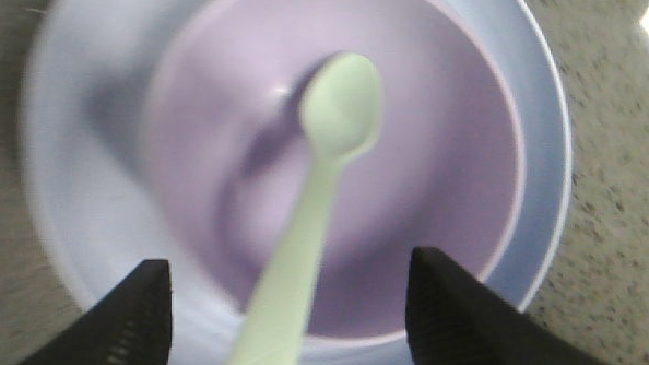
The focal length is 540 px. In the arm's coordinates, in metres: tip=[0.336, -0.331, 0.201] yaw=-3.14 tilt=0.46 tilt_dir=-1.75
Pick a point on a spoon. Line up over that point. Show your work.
Spoon: at (341, 98)
Going straight down, the gripper lands at: (258, 241)
Offset right in the picture ≈ 0.033 m
Offset up in the picture ≈ 0.061 m
Picture right, in the arm's axes = (cos(yaw), sin(yaw)) = (cos(-3.14), sin(-3.14)) = (-1.000, -0.002)
Picture up, in the arm's axes = (-sin(yaw), cos(yaw)) = (0.002, -1.000)
Move = offset right × picture right + offset up × picture up = 0.033 × (-1.000, -0.002) + 0.061 × (0.002, -1.000) = (-0.033, -0.061) m
New position = tip + move = (0.336, -0.331) + (-0.033, -0.061) = (0.303, -0.392) m
Length of the move = √((-0.033)² + (-0.061)²) = 0.069 m
Lined up before the move (within 0.02 m)? 0.069 ≥ 0.02, so no
